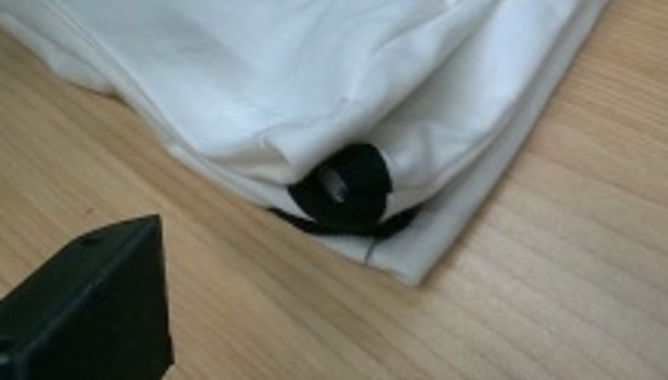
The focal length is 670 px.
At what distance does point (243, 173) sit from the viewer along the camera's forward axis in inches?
5.93

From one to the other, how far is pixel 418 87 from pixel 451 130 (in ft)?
0.042

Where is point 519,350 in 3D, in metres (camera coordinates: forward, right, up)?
(0.132, 0.038, -0.033)

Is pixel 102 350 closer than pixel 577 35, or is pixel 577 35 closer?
pixel 102 350

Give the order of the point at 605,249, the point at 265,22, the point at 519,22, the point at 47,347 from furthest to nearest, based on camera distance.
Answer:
1. the point at 265,22
2. the point at 519,22
3. the point at 605,249
4. the point at 47,347

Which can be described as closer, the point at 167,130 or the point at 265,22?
the point at 167,130

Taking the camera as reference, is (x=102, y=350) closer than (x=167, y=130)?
Yes

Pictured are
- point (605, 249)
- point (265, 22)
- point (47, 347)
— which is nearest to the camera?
point (47, 347)

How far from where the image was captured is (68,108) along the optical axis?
8.24 inches

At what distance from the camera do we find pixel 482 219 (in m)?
0.153

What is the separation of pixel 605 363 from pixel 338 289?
0.058 meters

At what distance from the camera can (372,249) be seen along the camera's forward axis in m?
0.146

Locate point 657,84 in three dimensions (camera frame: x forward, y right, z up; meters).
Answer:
(0.166, 0.082, 0.027)

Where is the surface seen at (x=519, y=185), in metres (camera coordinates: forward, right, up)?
(0.156, 0.044, 0.001)

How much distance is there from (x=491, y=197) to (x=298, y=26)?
0.069 m

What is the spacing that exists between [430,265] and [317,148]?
0.128 ft

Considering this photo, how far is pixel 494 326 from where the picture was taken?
13.7 cm

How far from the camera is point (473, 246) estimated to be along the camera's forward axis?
5.85 inches

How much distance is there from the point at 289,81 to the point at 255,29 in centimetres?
3.1

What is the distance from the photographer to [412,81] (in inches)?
5.53

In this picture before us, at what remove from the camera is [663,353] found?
0.126 meters

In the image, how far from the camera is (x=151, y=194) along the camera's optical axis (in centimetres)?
18.0
